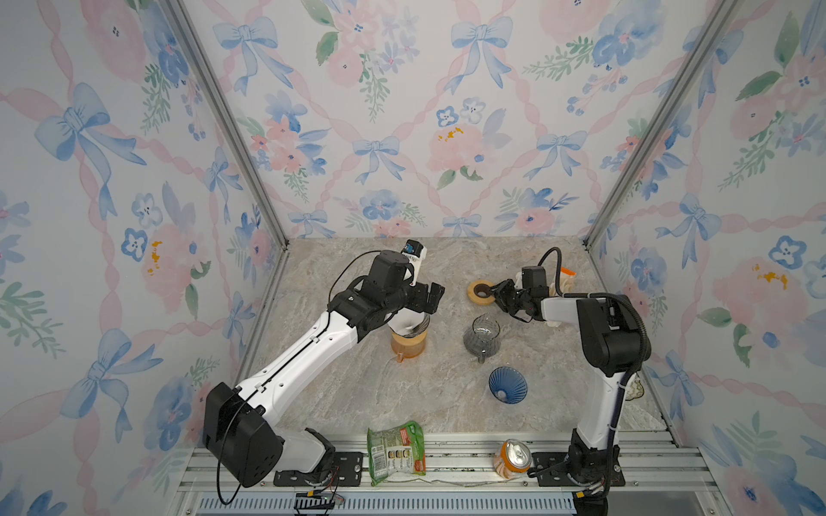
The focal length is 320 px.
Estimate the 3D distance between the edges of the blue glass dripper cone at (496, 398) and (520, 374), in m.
0.100
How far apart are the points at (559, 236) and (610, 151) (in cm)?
35.0
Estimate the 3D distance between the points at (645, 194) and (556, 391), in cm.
65.9
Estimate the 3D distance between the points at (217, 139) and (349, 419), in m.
0.832
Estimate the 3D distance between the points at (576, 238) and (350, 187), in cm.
87.8
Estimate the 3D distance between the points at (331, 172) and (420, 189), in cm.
29.9
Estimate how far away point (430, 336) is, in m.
0.977
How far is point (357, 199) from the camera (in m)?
1.121
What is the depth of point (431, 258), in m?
1.183
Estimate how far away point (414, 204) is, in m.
1.146
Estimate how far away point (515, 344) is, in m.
0.963
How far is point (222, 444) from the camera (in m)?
0.431
